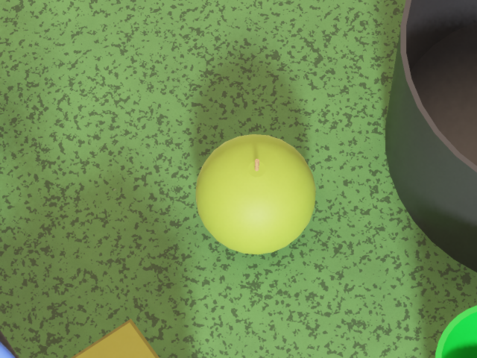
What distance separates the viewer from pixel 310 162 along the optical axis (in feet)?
2.941

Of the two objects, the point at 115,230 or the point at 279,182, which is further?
the point at 115,230

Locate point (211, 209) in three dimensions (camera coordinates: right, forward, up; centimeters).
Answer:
(-1.5, 82.9, -1.8)

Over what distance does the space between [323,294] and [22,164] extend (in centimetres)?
20.0

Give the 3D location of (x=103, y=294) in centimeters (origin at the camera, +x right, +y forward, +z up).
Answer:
(-7.9, 85.6, -6.8)

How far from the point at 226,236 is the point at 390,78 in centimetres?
16.8

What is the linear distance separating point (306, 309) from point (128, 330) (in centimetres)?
14.5

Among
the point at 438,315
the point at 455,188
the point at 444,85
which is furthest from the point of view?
the point at 444,85

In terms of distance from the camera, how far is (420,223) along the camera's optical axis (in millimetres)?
871

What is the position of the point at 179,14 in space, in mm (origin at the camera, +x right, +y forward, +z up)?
(-38, 943, 106)

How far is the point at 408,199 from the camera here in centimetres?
87.1

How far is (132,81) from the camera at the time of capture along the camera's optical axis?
0.921 metres

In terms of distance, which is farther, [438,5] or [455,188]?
[438,5]

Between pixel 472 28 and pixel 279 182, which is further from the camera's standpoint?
pixel 472 28

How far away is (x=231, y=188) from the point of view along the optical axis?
2.692 feet

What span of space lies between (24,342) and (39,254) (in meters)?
0.055

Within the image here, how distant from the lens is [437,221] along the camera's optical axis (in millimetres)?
847

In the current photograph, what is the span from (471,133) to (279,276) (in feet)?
0.499

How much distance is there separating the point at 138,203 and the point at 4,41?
0.145 m

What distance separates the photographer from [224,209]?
2.698 ft

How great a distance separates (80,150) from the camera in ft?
2.949

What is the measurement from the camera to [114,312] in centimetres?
85.2

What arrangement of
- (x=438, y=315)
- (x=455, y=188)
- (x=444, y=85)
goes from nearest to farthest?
(x=455, y=188)
(x=438, y=315)
(x=444, y=85)
